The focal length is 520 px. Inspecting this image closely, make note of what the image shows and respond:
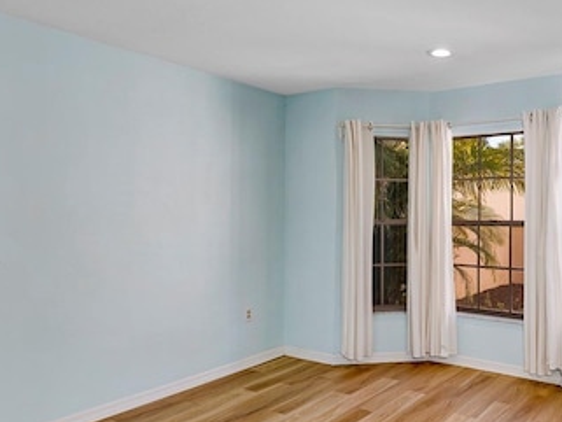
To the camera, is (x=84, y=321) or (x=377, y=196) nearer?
(x=84, y=321)

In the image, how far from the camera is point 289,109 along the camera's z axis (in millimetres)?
5025

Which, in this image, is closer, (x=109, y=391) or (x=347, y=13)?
(x=347, y=13)

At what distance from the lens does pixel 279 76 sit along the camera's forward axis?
14.1 ft

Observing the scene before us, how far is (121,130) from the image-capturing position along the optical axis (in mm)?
3754

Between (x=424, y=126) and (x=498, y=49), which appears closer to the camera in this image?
(x=498, y=49)

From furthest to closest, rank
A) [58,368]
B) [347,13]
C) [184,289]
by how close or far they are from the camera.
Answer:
[184,289] > [58,368] > [347,13]

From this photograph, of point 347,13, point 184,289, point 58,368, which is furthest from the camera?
point 184,289

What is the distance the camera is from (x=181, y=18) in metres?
3.08

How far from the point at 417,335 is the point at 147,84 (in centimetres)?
301

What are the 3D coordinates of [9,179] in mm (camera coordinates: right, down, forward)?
(-1509, -179, 3207)

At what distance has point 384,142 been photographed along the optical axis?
4751 mm

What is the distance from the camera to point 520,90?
13.3 ft

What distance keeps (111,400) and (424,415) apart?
2.13 m

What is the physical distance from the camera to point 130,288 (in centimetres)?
381

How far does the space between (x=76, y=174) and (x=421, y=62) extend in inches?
97.2

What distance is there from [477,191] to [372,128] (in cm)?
110

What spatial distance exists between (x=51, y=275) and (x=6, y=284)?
26 centimetres

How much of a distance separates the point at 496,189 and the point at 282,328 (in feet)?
7.81

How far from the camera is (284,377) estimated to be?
4.34 m

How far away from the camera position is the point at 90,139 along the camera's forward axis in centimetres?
358

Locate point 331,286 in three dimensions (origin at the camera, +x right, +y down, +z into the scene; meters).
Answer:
(0.49, 0.69, 4.70)

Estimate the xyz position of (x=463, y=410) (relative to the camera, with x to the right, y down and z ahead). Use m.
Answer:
(1.28, 1.39, 3.44)
